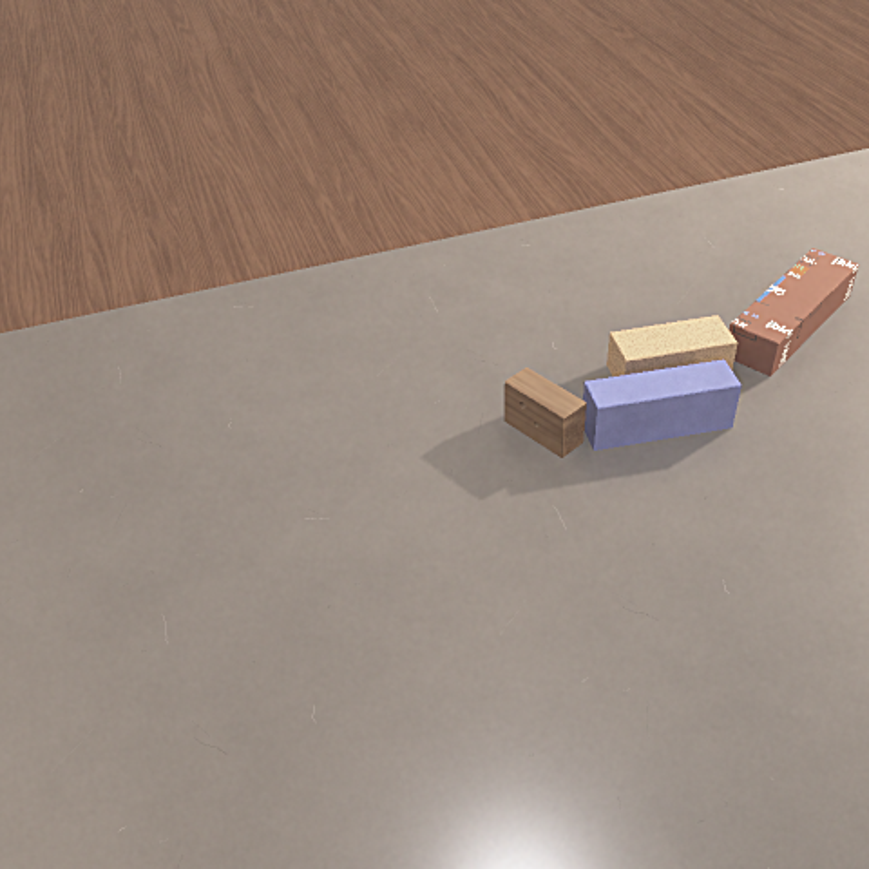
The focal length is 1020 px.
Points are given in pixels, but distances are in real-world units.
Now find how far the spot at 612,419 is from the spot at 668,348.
roughly 9.5 cm
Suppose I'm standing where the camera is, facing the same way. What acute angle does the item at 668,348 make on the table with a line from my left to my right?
roughly 12°
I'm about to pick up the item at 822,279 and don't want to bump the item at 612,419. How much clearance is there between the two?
roughly 5.5 cm
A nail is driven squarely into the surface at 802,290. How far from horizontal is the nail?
roughly 90°
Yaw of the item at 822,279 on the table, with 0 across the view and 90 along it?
roughly 49°
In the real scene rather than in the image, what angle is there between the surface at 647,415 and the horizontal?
roughly 90°
